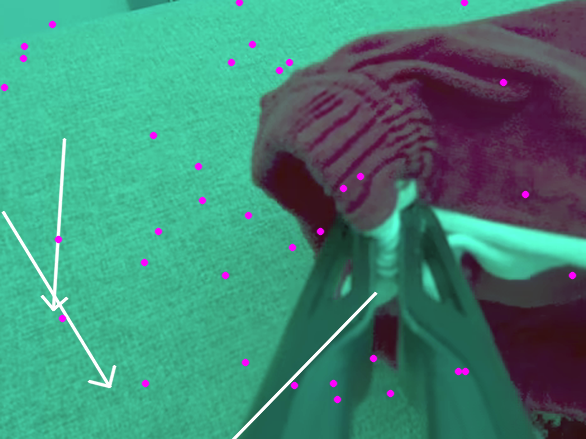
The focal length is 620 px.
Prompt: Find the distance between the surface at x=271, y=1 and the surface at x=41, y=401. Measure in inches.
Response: approx. 10 inches

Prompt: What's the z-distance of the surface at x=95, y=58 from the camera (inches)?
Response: approx. 12 inches

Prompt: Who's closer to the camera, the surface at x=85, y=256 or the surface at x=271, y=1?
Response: the surface at x=85, y=256

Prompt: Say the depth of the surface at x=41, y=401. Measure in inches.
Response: approx. 8 inches

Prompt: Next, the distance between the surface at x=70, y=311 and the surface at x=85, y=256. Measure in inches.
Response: approx. 1 inch

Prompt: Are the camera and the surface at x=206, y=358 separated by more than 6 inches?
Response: yes

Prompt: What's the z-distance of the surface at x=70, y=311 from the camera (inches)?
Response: approx. 9 inches

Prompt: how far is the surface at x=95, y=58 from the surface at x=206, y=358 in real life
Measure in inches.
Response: approx. 7 inches

